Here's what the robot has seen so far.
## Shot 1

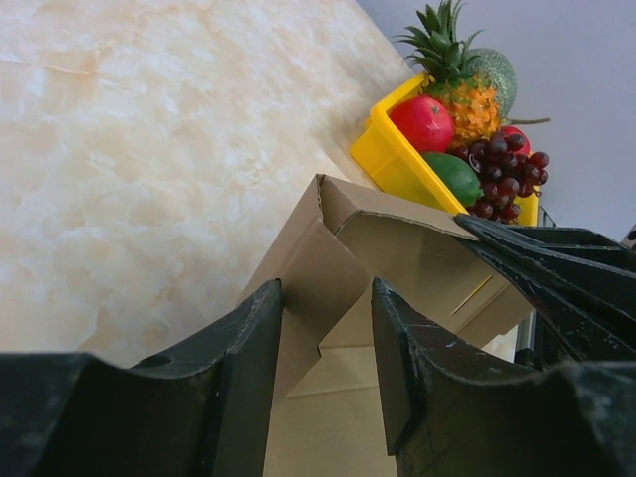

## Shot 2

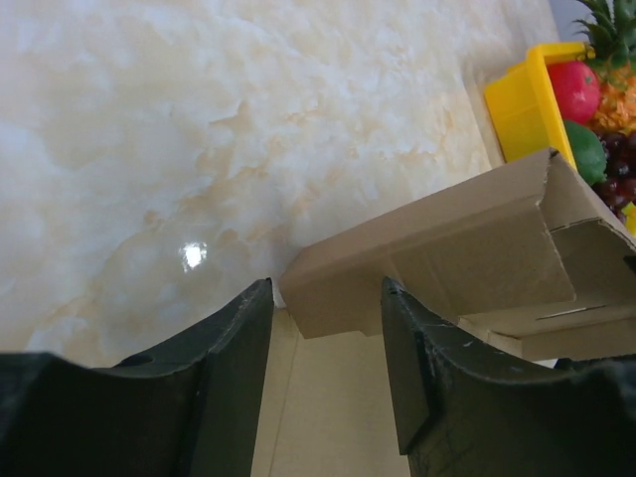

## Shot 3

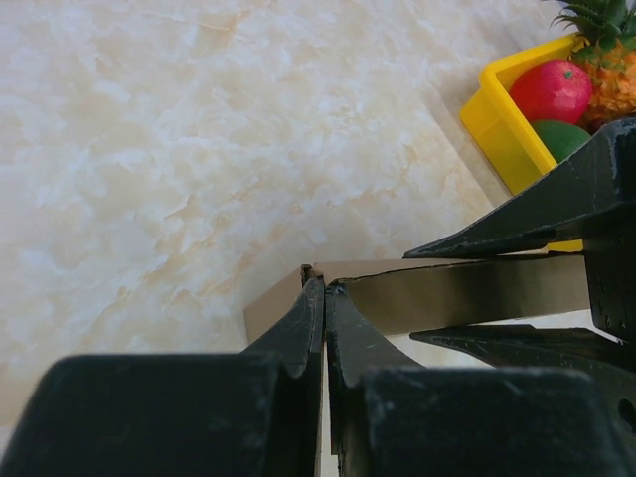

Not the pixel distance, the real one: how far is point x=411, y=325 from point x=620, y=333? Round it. around 0.07 m
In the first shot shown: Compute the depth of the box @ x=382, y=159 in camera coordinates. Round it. around 0.39 m
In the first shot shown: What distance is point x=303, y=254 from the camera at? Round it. around 0.15 m
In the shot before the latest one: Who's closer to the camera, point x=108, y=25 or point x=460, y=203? point x=460, y=203
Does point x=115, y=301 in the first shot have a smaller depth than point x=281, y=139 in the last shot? yes
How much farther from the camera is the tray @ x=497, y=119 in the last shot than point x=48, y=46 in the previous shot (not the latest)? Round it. 0.22 m
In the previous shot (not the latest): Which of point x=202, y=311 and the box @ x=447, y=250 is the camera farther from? point x=202, y=311
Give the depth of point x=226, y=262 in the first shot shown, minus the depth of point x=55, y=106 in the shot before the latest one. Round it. 0.11 m
